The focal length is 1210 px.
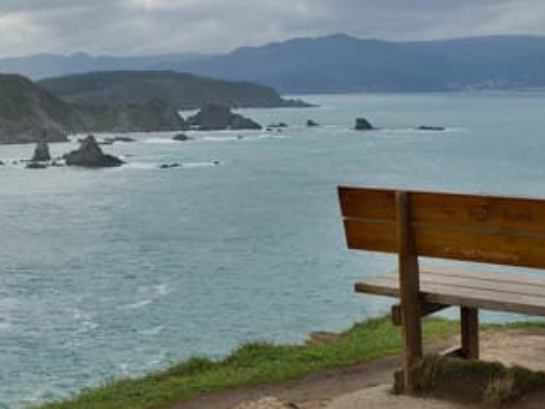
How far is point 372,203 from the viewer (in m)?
8.25

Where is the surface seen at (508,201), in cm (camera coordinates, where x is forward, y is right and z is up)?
(759, 146, 1)

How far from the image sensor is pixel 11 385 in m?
28.4

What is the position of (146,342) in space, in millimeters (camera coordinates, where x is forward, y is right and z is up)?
(32909, -3454, -3804)

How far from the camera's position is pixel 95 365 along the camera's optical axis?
30129mm

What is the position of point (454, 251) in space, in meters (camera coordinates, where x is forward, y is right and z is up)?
(7.98, 1.19, -0.31)

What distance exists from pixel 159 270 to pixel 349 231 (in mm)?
38773

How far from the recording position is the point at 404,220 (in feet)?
26.5

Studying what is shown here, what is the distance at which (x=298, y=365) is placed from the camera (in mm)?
11494

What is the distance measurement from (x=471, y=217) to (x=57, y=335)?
91.8ft

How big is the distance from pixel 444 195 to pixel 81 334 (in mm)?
28016

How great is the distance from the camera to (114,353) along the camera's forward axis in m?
31.7

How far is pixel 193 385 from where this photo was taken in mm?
11002

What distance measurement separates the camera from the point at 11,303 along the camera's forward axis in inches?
1598

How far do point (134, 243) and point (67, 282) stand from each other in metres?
11.0

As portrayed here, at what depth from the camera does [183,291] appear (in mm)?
41959

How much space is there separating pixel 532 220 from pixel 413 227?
865 millimetres
